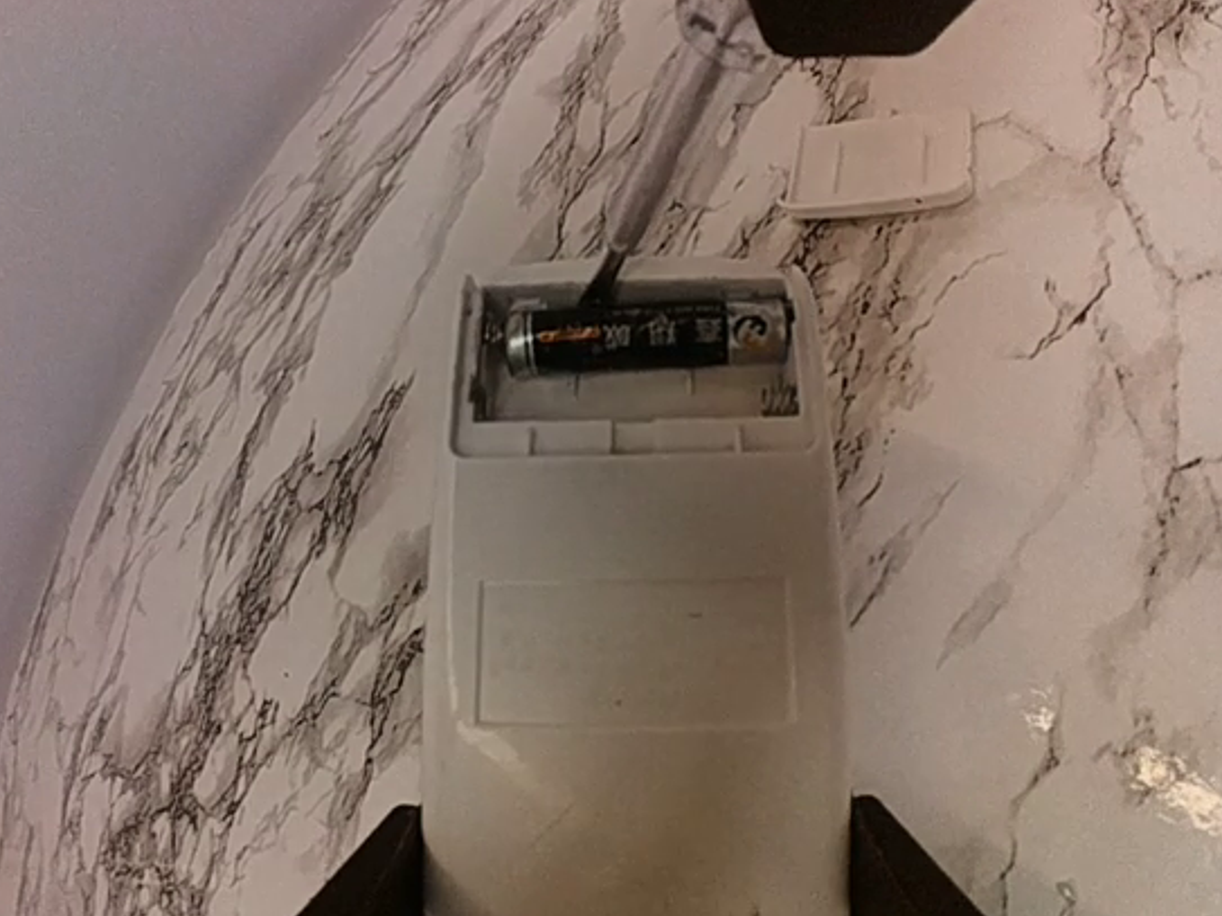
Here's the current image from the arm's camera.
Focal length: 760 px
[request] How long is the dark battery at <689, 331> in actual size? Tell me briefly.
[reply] My estimate is 4 cm.
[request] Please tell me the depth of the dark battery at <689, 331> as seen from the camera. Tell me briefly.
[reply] Roughly 11 cm from the viewpoint.
